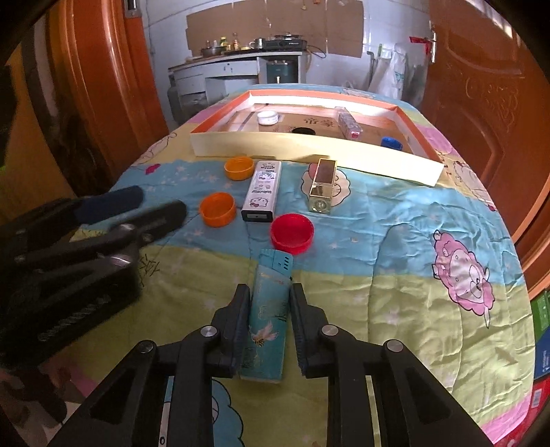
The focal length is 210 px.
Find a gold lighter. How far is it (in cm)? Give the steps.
Position in the image: (323, 187)
Edge pixels: (311, 184), (333, 187)
Size in pixels = √((333 − 311)² + (187 − 184)²) = 22 px
Actual size ≈ 1.8 cm
Depth = focal length × actual size ÷ size in pixels = 210 × 1.8 ÷ 22 = 17.2 cm
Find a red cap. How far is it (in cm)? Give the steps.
Position in the image: (292, 233)
Edge pixels: (270, 229), (312, 238)
Size in pixels = √((312 − 270)² + (238 − 229)²) = 43 px
Actual size ≈ 3.0 cm
Depth = focal length × actual size ÷ size in pixels = 210 × 3.0 ÷ 43 = 14.7 cm
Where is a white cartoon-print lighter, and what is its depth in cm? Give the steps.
Position in the image: (263, 193)
Edge pixels: (248, 189), (277, 193)
Size in pixels = √((277 − 248)² + (193 − 189)²) = 29 px
Actual size ≈ 2.5 cm
Depth = focal length × actual size ÷ size in pixels = 210 × 2.5 ÷ 29 = 18.1 cm
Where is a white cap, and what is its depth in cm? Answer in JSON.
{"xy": [267, 118], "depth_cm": 27.0}
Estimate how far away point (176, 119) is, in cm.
203.3
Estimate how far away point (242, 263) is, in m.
0.145
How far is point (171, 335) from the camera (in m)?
0.113
